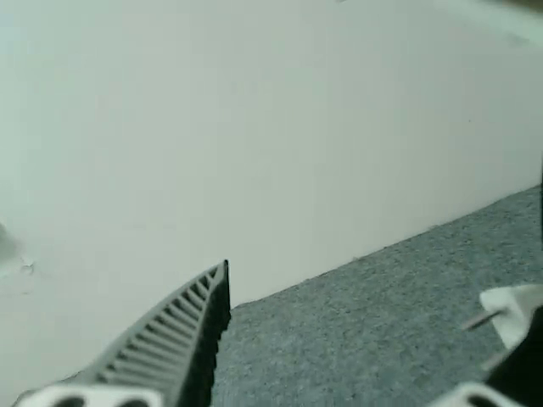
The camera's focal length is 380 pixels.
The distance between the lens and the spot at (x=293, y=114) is 19.8 inches.
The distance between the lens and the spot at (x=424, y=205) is 21.5 inches.
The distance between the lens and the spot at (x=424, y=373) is 13.6 inches.
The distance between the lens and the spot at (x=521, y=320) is 4.8 inches.
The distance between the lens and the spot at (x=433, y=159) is 20.8 inches.
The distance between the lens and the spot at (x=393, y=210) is 21.5 inches.
